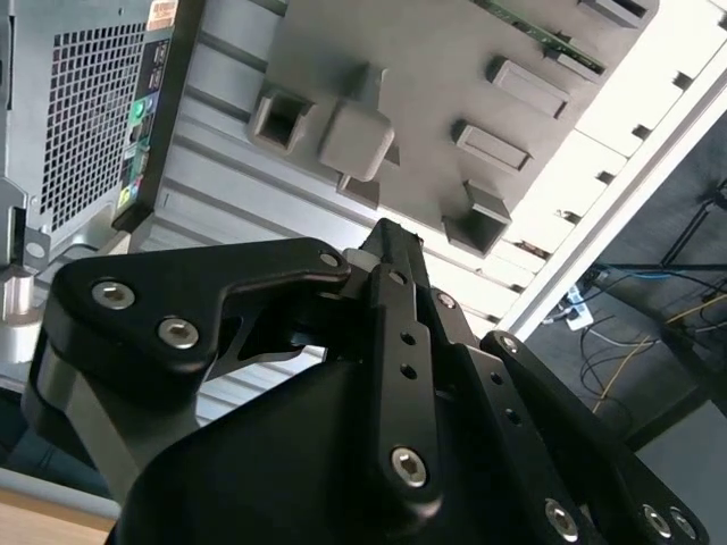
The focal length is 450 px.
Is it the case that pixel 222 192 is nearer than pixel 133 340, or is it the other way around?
pixel 133 340

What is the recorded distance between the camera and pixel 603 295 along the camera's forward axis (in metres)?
1.352

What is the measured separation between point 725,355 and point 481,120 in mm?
1630

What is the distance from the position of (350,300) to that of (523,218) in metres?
0.298

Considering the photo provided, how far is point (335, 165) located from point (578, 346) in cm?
150.5

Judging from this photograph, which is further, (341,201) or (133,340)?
(341,201)

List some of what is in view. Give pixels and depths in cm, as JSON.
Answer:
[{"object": "case", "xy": [92, 102], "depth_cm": 23.8}, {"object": "fixture plate", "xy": [432, 68], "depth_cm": 31.0}, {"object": "long thin green circuit-board stick", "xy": [544, 38], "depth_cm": 28.6}, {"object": "tall block", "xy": [354, 139], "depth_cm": 20.1}]

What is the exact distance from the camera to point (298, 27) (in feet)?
0.989

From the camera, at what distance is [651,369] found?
1.519 meters

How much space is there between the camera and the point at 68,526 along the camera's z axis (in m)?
0.840

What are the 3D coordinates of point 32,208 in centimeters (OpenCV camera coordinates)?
(-16.2, -3.0, 21.9)

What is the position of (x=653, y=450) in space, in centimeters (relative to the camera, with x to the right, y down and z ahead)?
(106.8, 66.3, 162.8)

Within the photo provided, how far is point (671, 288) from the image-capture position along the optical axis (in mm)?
1326

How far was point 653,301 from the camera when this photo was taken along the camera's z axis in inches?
53.24

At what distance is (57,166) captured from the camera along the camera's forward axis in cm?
22.6

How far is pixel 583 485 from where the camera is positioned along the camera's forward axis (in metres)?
0.092

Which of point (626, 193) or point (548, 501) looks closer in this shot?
point (548, 501)

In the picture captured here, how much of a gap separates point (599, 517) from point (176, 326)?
86 mm
